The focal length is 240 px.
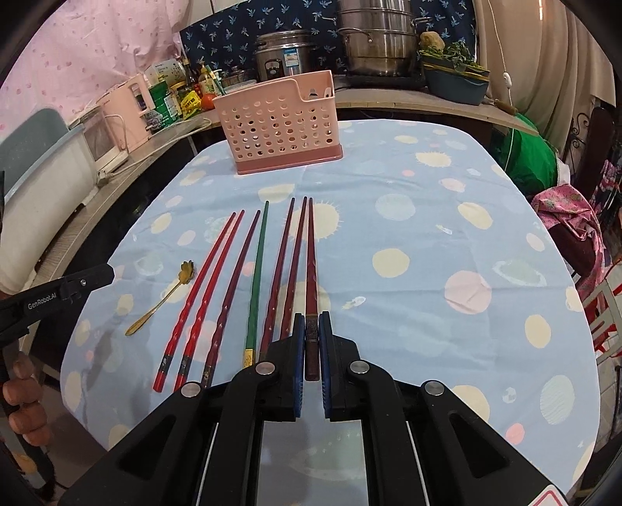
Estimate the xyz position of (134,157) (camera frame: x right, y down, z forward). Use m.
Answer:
(-0.484, -0.282, 0.476)

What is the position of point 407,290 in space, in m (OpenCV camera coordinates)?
(0.082, 0.025, 0.196)

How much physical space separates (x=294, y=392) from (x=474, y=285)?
193 mm

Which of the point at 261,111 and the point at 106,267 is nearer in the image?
the point at 106,267

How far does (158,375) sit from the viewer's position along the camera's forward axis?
0.572 feet

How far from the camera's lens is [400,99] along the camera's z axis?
524 millimetres

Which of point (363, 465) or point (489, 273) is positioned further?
point (489, 273)

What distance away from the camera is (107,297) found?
0.253m

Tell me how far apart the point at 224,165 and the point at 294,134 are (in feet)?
0.589

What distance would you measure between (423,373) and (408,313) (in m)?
0.052

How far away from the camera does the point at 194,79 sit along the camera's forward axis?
0.789 metres

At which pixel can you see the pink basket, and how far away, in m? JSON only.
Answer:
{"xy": [280, 125], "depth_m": 0.320}

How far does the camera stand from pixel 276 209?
0.978 feet

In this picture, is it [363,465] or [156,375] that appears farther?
[156,375]

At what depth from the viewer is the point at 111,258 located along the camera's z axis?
12.23 inches

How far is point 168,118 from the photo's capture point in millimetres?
663

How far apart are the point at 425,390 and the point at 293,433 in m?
0.121

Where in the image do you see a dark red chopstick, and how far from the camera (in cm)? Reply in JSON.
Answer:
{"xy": [311, 253], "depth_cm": 24.1}

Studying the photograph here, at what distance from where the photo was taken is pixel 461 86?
1.531 feet
